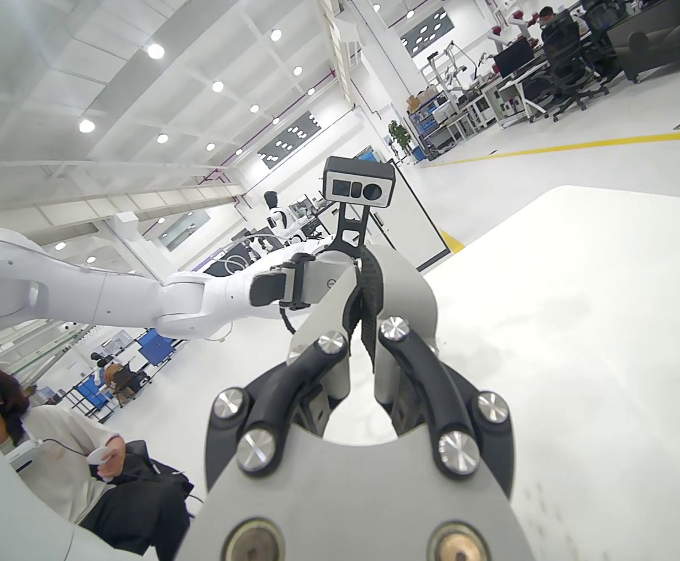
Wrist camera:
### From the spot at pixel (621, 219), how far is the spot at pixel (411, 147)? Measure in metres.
6.84

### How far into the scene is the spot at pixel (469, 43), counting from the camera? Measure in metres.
5.43

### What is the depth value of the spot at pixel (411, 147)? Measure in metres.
6.27

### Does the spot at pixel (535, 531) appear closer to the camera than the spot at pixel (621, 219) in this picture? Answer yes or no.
yes

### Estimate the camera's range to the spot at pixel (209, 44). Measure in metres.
3.70

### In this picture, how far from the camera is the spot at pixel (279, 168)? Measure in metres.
6.30

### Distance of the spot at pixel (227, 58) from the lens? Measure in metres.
4.14

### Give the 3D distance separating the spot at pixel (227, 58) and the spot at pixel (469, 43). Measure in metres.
5.18

